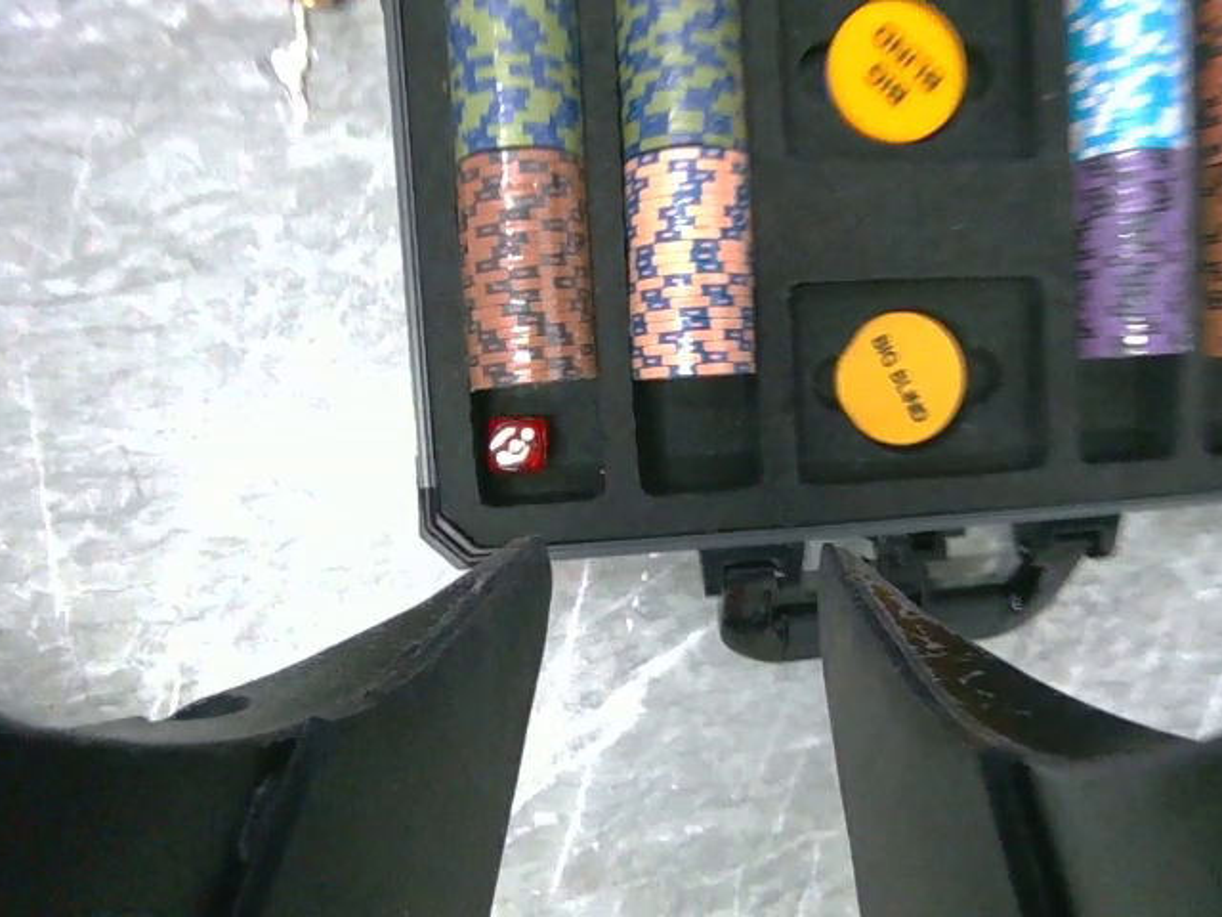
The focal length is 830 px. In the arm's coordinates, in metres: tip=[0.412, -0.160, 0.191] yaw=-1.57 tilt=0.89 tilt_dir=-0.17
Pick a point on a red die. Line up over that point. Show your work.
Red die: pixel (518, 434)
Spot straight below the gripper: (623, 511)
Gap right in the picture ≈ -0.033 m
Gap up in the picture ≈ 0.025 m
Picture right, in the arm's axes = (cos(yaw), sin(yaw)) = (cos(-1.57), sin(-1.57)) = (0.001, -1.000)
Picture up, in the arm's axes = (-sin(yaw), cos(yaw)) = (1.000, 0.001)
Move = gap right × picture right + gap up × picture up = -0.033 × (0.001, -1.000) + 0.025 × (1.000, 0.001) = (0.025, 0.033) m
New position = tip + move = (0.412, -0.160) + (0.025, 0.033) = (0.437, -0.127) m
Length of the move = √(0.025² + 0.033²) = 0.041 m
Already lined up (within 0.02 m)? 0.041 ≥ 0.02, so no
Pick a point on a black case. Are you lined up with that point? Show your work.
Black case: pixel (703, 463)
Spot straight below the gripper: (623, 511)
Gap right in the picture ≈ 0.030 m
Gap up in the picture ≈ 0.016 m
Picture right, in the arm's axes = (cos(yaw), sin(yaw)) = (cos(-1.57), sin(-1.57)) = (0.001, -1.000)
Picture up, in the arm's axes = (-sin(yaw), cos(yaw)) = (1.000, 0.001)
Move = gap right × picture right + gap up × picture up = 0.030 × (0.001, -1.000) + 0.016 × (1.000, 0.001) = (0.016, -0.030) m
New position = tip + move = (0.412, -0.160) + (0.016, -0.030) = (0.428, -0.190) m
Length of the move = √(0.016² + (-0.030)²) = 0.034 m
Lined up (within 0.02 m)? 0.034 ≥ 0.02, so no
